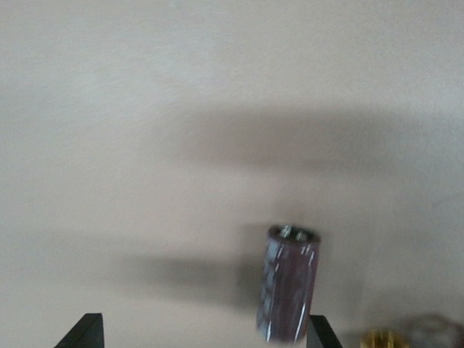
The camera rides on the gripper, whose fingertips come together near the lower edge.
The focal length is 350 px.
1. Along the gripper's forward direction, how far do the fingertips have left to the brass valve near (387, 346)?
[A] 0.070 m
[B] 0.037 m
[B]
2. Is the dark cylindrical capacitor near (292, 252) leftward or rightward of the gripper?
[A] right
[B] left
[A]
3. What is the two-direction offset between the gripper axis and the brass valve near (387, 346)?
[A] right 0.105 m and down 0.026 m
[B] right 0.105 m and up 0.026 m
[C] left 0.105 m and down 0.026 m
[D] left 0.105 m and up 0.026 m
[A]
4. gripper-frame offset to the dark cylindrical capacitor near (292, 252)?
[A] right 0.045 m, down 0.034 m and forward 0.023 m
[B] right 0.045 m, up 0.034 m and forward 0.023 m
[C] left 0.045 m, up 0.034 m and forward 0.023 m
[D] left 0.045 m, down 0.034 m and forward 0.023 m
[B]
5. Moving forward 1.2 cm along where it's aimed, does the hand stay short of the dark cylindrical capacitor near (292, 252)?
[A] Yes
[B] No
[A]
